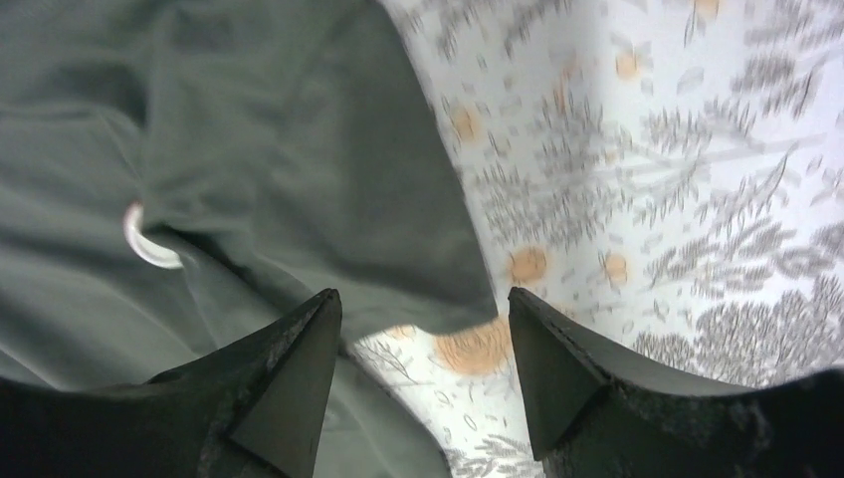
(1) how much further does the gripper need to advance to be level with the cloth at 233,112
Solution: The forward distance from the fingertips along the approach axis to the cloth at 233,112 is 115 mm.
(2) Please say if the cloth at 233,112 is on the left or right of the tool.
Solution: With the gripper as reference, the cloth at 233,112 sits to the left.
